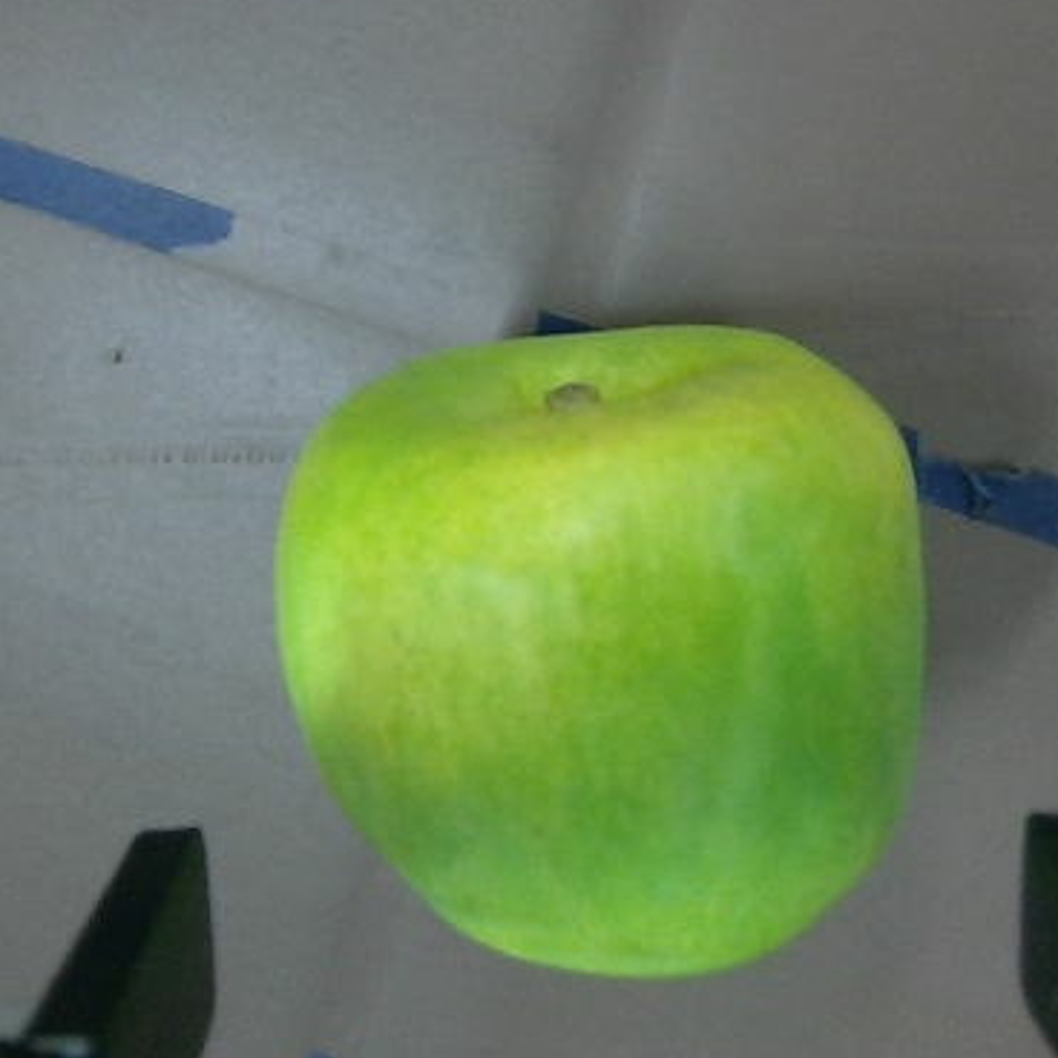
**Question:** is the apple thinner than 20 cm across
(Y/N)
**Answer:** Y.

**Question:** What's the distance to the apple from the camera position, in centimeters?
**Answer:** About 13.8 cm.

